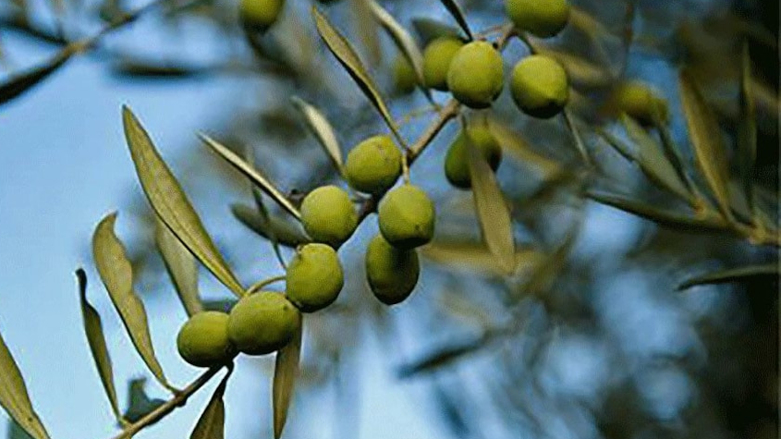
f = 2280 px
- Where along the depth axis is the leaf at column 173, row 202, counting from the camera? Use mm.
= 595
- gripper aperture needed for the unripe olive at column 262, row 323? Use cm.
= 1.9
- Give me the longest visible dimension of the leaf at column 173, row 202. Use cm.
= 5.7
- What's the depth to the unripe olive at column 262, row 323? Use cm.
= 56.2
